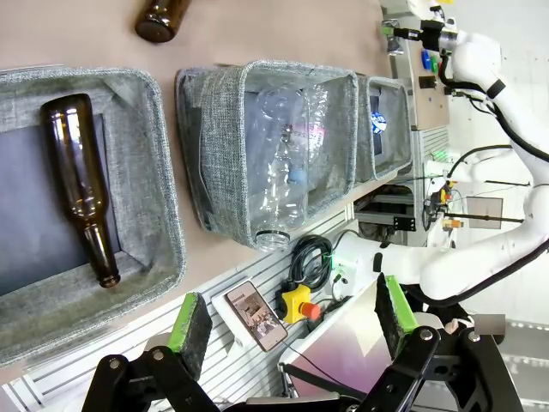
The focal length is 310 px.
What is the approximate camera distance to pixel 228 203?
355 mm

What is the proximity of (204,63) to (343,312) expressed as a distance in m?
0.820

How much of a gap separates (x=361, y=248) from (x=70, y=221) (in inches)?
30.64

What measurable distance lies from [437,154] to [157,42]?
2.157 m

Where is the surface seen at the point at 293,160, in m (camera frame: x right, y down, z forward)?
(0.029, -0.082, 0.498)

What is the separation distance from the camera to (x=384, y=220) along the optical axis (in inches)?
79.24

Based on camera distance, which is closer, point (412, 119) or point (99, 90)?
point (99, 90)

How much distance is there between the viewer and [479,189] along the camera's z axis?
2.293 metres

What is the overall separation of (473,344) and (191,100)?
354 millimetres

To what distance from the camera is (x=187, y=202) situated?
0.401 m

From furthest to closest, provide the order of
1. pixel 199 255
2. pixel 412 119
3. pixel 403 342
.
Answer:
pixel 412 119 > pixel 199 255 > pixel 403 342

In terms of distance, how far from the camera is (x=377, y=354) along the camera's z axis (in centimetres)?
104.5

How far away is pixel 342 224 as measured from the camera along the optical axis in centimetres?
98.6

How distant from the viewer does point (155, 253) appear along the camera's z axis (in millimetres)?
341

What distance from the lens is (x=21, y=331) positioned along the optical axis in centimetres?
21.4

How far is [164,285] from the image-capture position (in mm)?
300

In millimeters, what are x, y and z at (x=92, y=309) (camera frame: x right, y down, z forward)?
(-185, 99, 265)

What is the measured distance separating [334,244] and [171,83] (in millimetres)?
700

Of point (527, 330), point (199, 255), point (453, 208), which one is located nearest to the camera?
point (199, 255)

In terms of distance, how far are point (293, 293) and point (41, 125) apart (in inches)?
25.67

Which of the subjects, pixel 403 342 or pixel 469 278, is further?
pixel 469 278

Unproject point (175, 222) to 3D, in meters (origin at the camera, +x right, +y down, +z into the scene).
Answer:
(-0.102, 0.012, 0.305)
